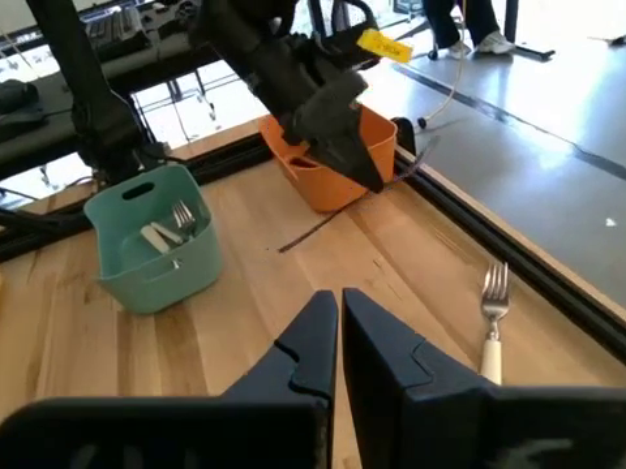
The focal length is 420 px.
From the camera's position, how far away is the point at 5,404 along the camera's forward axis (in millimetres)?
424

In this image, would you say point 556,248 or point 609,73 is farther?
point 609,73

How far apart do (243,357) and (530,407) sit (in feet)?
1.32

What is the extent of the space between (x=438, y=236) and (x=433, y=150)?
6.030 ft

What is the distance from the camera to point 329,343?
2.90 inches

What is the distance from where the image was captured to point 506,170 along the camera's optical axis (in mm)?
1963

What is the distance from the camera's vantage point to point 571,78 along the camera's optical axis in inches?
97.86

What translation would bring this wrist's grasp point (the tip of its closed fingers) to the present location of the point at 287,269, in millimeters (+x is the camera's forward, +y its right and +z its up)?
(389, -37, -22)

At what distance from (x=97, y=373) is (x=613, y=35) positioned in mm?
3481

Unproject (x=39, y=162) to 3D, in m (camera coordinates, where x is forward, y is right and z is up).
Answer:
(0.857, -0.571, 0.151)

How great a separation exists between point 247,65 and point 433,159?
6.385ft

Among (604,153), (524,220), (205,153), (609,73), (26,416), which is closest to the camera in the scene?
(26,416)

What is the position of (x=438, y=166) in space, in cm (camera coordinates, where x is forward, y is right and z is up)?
(210.2, 61.6, 33.7)

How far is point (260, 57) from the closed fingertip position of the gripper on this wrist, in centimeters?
27.3

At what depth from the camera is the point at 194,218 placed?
0.58 metres

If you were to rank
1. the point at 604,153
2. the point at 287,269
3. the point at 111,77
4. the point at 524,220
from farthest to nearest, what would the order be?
the point at 604,153 > the point at 524,220 > the point at 111,77 > the point at 287,269

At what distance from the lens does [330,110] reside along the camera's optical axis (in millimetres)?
305

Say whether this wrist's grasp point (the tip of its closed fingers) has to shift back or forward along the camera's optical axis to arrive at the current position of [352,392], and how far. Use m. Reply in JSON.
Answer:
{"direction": "back", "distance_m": 0.021}

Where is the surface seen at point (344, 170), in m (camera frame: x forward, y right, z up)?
(0.367, 0.027, 0.056)

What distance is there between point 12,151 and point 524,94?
8.300 feet

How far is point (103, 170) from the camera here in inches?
24.60

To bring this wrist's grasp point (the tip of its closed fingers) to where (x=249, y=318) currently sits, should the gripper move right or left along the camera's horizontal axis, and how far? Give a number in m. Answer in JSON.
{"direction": "left", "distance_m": 0.075}

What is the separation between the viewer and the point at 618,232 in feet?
5.11

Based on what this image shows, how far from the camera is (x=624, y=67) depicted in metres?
2.46

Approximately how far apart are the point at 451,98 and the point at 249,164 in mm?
2234

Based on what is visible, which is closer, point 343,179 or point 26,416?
point 26,416

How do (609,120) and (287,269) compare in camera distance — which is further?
(609,120)
